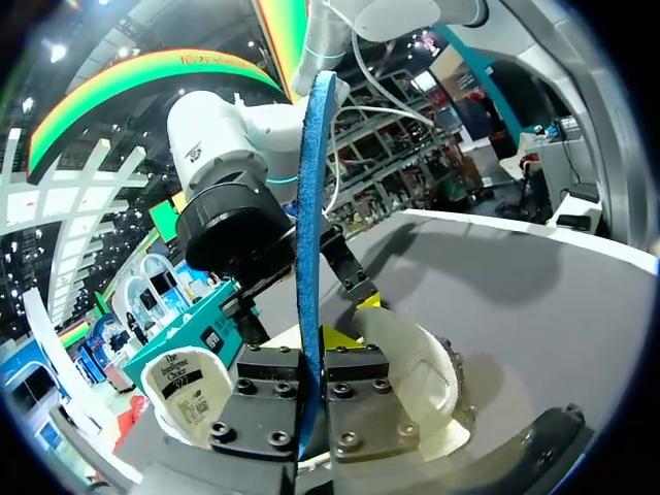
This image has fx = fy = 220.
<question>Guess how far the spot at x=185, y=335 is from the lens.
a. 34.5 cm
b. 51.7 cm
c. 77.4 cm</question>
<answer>a</answer>
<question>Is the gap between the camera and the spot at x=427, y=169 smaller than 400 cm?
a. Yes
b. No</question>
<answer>a</answer>
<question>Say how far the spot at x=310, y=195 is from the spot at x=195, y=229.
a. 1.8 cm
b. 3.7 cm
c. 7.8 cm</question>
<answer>c</answer>
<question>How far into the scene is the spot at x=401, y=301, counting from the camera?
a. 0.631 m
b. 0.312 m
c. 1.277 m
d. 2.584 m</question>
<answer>b</answer>
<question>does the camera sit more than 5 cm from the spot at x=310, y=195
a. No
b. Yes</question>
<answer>b</answer>
